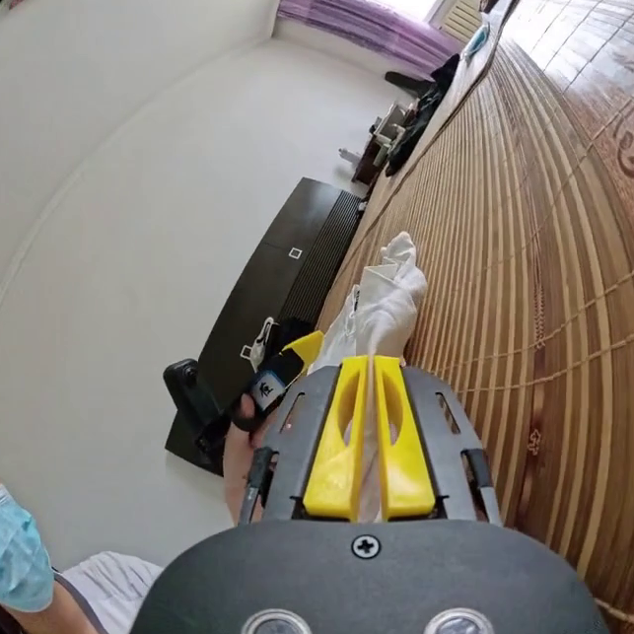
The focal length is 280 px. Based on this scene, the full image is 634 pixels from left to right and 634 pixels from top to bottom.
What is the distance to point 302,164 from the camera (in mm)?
2203

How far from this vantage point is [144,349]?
163.6cm

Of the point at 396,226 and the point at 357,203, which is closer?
the point at 396,226

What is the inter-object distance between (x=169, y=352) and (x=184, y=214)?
0.994 metres

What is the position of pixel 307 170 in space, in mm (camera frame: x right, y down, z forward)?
(-121, -1236, 2195)

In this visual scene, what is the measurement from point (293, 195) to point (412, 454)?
226.8cm

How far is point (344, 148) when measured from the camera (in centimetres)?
232.3

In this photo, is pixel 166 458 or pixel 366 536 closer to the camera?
pixel 366 536

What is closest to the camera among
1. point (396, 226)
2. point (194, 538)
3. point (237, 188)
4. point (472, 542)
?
point (472, 542)

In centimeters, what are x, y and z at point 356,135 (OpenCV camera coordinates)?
(31.5, -177.6, 238.9)

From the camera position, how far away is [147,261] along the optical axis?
1.776 meters

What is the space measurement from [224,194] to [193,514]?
7.254 ft

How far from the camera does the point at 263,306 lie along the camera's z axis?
1783 mm

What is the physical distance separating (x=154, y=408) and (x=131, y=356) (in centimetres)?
35.9

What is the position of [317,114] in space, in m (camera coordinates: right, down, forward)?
(-0.085, -2.002, 2.381)

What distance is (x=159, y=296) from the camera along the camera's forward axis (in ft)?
5.712

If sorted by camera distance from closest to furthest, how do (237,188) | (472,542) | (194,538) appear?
(472,542) → (194,538) → (237,188)

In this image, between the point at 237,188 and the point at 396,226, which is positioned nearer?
the point at 396,226

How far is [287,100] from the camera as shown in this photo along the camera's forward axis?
2.373m

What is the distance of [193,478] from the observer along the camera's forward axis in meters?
1.489

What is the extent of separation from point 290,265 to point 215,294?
53.7cm

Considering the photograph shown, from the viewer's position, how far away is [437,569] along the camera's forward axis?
0.033 m

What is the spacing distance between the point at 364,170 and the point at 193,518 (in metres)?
2.788
